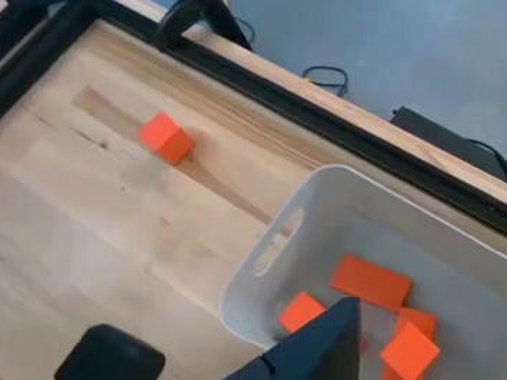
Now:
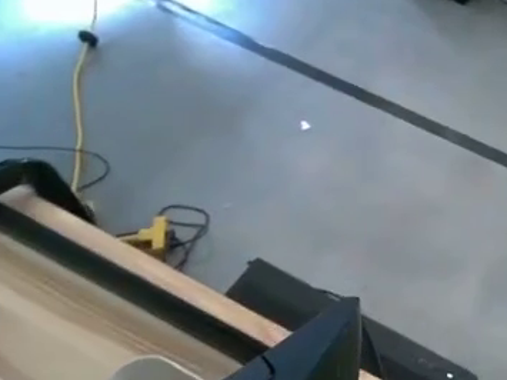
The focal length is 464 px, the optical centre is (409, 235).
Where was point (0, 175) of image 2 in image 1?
[182, 11]
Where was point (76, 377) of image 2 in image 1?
[271, 192]
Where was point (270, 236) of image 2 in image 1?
[405, 94]
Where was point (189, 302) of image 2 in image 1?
[358, 126]
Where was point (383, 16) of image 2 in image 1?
out of view
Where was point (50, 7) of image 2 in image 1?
out of view
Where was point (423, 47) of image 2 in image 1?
out of view
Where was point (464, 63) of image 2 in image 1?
out of view
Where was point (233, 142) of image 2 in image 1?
out of view
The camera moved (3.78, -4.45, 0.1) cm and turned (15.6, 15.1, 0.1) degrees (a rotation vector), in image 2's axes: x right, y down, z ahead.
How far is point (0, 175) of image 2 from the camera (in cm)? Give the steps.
Match in image 1: (182, 11)
Lens distortion: too large to triangulate
Estimated depth ≈ 42.4 cm
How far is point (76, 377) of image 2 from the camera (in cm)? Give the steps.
Match in image 1: (271, 192)
Lens distortion: too large to triangulate
Estimated depth ≈ 37.0 cm
